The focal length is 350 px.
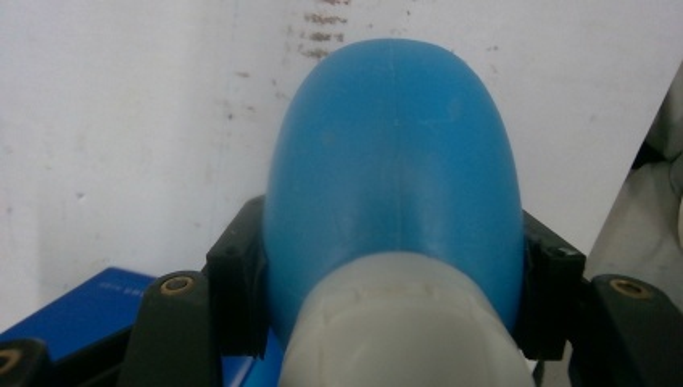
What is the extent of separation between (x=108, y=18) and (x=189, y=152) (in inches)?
4.20

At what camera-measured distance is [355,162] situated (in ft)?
0.247

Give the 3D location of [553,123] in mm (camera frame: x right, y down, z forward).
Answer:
(150, -50, 246)

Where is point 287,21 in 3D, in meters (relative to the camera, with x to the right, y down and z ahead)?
(-0.037, -0.118, 0.239)

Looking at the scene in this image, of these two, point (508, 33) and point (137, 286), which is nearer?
point (508, 33)

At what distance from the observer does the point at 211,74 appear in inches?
9.93

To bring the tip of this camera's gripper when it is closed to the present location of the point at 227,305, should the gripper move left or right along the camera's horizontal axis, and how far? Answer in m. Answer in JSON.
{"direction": "left", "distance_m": 0.034}

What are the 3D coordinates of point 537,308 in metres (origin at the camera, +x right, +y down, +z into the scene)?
(0.043, 0.025, 0.077)

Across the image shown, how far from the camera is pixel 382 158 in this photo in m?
0.074

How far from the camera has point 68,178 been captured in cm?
28.4

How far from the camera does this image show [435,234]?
7.2cm

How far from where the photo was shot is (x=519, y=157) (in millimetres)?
254

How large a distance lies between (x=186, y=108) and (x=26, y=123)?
5.23 inches

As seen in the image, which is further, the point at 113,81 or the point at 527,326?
the point at 113,81

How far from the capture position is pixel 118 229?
0.294 meters

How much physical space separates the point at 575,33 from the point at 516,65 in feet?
0.134

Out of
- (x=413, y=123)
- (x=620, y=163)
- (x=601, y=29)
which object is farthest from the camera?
(x=620, y=163)

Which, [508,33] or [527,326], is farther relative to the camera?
[508,33]

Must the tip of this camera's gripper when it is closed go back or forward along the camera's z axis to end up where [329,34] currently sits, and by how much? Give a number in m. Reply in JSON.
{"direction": "forward", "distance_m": 0.126}

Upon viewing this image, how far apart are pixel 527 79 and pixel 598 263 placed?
0.287 meters

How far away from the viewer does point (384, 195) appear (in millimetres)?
73

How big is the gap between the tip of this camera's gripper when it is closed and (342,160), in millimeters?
41

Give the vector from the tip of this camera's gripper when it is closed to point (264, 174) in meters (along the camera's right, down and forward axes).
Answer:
(-0.069, -0.022, 0.157)

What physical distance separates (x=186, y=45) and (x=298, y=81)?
0.276 feet

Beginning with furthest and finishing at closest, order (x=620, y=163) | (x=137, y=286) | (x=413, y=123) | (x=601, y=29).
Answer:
1. (x=137, y=286)
2. (x=620, y=163)
3. (x=601, y=29)
4. (x=413, y=123)

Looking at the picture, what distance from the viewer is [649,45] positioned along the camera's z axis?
228mm

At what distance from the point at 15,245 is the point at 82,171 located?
0.341ft
